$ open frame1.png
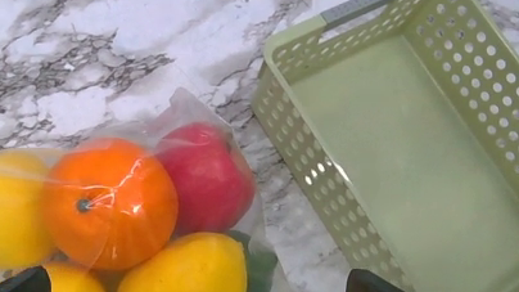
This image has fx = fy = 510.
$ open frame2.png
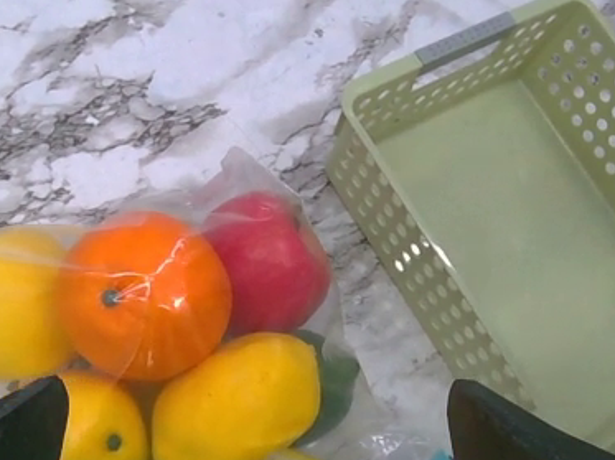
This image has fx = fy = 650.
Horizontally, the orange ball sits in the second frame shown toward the left.
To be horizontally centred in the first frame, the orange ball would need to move right.
